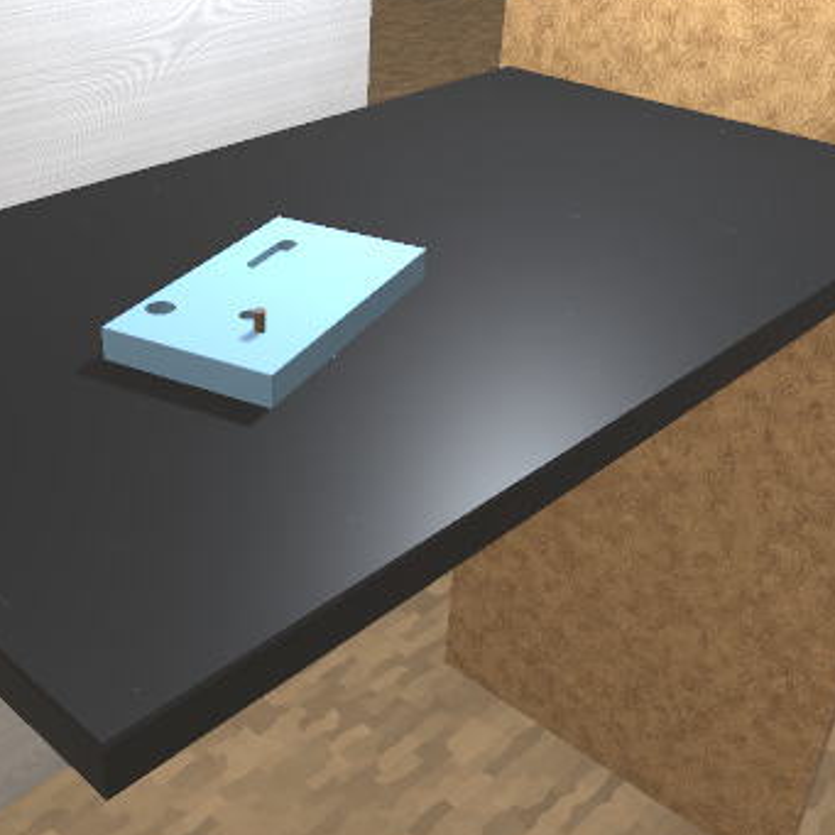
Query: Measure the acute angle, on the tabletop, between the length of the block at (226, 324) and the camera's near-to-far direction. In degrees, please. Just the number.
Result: 23
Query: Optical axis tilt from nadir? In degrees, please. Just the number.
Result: 59
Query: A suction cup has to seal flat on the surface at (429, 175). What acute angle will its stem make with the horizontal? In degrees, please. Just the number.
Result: 90
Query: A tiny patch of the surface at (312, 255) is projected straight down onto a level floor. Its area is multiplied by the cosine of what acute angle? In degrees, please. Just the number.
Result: 0
